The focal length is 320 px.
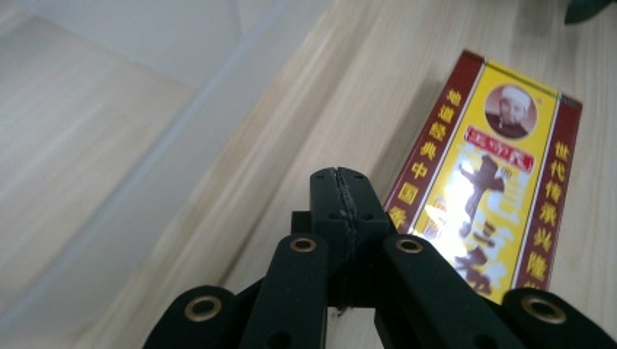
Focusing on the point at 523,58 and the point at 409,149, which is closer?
the point at 409,149

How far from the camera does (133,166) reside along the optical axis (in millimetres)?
129

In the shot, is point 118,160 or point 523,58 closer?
point 118,160

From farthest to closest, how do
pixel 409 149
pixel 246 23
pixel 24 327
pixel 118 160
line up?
pixel 246 23 → pixel 409 149 → pixel 118 160 → pixel 24 327

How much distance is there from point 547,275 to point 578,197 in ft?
0.241

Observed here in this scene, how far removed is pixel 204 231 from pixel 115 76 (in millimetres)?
89

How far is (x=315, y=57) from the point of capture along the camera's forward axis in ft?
0.561

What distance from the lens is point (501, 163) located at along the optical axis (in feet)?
0.401

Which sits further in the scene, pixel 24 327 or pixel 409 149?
pixel 409 149

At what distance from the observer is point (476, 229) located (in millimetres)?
110

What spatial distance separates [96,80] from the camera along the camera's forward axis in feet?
0.478

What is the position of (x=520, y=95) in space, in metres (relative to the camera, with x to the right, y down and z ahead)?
(0.094, -0.036, 0.140)

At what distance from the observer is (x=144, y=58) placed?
0.154m

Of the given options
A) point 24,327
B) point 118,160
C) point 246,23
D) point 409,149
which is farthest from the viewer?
point 246,23

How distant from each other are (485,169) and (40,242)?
6.52 inches

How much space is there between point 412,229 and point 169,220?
89 millimetres

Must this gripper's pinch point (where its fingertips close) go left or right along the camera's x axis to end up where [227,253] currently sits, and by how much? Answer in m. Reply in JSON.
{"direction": "left", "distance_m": 0.040}

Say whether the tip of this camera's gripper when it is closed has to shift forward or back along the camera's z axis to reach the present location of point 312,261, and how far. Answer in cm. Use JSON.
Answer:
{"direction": "back", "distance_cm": 4.9}

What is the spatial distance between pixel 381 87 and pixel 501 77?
5.5 centimetres

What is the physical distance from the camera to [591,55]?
0.201 meters

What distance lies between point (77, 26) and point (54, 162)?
0.078 metres

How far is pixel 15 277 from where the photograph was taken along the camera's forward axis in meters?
0.106

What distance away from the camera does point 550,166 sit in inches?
4.87

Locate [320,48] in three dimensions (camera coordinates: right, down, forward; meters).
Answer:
(0.007, -0.070, 0.175)

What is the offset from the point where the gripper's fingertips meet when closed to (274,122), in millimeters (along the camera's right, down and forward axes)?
(-26, -32, 35)

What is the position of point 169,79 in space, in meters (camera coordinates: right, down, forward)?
(-0.067, -0.046, 0.151)

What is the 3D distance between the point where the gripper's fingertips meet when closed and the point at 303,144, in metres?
0.040
